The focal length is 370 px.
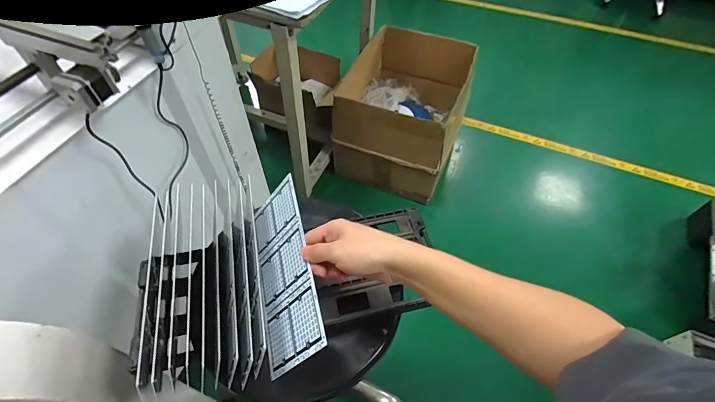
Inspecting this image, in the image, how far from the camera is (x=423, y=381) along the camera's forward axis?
3.086 ft

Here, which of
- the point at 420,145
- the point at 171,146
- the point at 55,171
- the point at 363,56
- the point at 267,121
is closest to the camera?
the point at 55,171

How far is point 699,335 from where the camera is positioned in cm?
85.1

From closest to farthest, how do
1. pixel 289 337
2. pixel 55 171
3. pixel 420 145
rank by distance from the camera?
pixel 289 337 < pixel 55 171 < pixel 420 145

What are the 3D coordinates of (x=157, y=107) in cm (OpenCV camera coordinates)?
(-35.3, -16.6, 65.2)

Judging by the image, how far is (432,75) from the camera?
158.5 cm

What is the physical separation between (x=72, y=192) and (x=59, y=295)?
159mm

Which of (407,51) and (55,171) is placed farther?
(407,51)

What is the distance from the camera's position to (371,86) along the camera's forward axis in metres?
1.640

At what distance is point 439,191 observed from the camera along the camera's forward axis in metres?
1.460

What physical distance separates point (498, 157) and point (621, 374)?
1.474 metres

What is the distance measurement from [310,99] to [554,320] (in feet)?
4.022

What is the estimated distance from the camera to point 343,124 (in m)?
1.297

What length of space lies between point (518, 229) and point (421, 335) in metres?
0.851

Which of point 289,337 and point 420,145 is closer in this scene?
point 289,337

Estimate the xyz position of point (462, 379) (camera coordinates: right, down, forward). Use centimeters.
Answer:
(25.9, 43.8, 90.4)

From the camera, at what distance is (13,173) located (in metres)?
0.480

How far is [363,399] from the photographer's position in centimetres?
97.9

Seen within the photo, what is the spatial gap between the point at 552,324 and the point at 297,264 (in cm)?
28.5

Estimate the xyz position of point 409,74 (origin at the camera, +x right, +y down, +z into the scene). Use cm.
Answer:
(23.1, -56.8, 165.4)

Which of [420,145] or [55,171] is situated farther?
[420,145]

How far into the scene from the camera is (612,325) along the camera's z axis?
338 millimetres
